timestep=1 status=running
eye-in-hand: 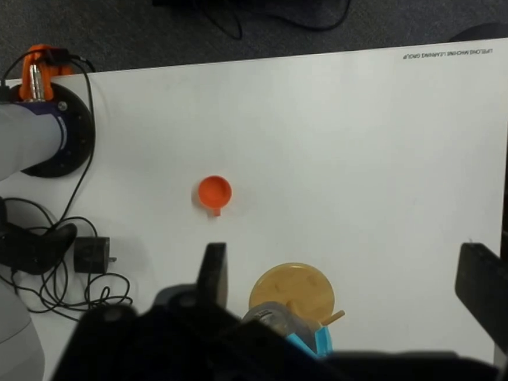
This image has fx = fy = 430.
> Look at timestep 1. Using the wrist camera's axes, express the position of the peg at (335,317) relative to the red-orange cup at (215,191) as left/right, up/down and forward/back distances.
8.9 inches right, 9.6 inches down, 3.3 inches forward
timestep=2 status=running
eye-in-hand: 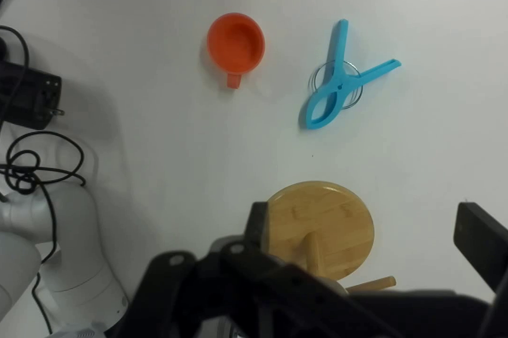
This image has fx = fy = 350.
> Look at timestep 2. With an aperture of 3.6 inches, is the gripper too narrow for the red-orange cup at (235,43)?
No
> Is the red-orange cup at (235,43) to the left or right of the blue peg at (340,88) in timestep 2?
Left
